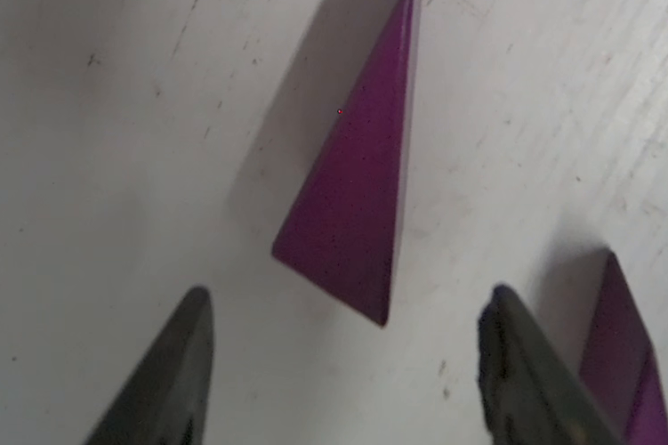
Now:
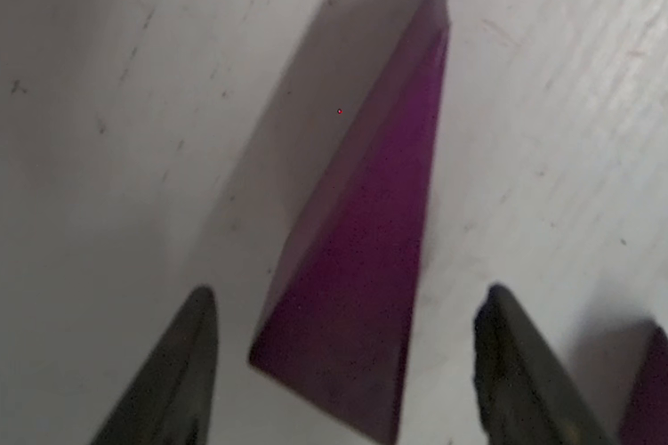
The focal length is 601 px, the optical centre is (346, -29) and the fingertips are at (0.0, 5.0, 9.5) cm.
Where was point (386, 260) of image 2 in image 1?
[373, 168]
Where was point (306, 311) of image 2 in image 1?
[314, 214]
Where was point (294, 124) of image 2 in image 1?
[309, 84]
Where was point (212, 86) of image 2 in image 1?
[244, 55]
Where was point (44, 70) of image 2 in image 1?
[113, 46]
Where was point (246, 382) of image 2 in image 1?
[268, 270]
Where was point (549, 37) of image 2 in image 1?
[508, 9]
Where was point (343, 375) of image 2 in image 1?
[343, 264]
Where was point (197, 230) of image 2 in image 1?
[232, 176]
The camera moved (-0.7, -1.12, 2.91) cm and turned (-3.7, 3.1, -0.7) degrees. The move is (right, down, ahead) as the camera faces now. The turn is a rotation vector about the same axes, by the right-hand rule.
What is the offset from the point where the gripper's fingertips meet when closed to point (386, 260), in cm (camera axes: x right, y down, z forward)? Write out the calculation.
Same point in image 1: (373, 168)
Lens distortion: small
Corrected for the turn = (373, 168) rotated by (3.7, -3.1, 0.7) degrees = (338, 126)
Shift in y = 126 − 260 = -134 px
Pixels from centre = 126 − (-29) = 155 px
Depth = (focal length × move down − pixels from centre × move ahead) / shift = (601 × (-1.12) − 155 × 2.91) / (-134) = (-673.12 − 451.05) / (-134) = -1124.17 / (-134) = 8.4 cm
Right of the camera ≈ 0.6 cm
Down from the camera ≈ 3.8 cm
From the fingertips = (right, down, depth) − fingertips = (0.6, 3.8, 8.4) − (0.0, 5.0, 9.5) = (0.6, -1.2, -1.1) cm
If I closed now, would that point be between the fingertips? maybe
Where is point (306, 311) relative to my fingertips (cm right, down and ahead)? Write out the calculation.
Same point in image 1: (314, 214)
Lens distortion: small
Corrected for the turn = (314, 214) rotated by (3.7, -3.1, 0.7) degrees = (280, 170)
Shift in y = 170 − 311 = -141 px
Pixels from centre = 170 − (-29) = 199 px
Depth = (focal length × move down − pixels from centre × move ahead) / shift = (601 × (-1.12) − 199 × 2.91) / (-141) = (-673.12 − 579.09) / (-141) = -1252.21 / (-141) = 8.9 cm
Right of the camera ≈ -0.6 cm
Down from the camera ≈ 4.7 cm
From the fingertips = (right, down, depth) − fingertips = (-0.6, 4.7, 8.9) − (0.0, 5.0, 9.5) = (-0.6, -0.3, -0.6) cm
If I closed now, would that point be between the fingertips? yes
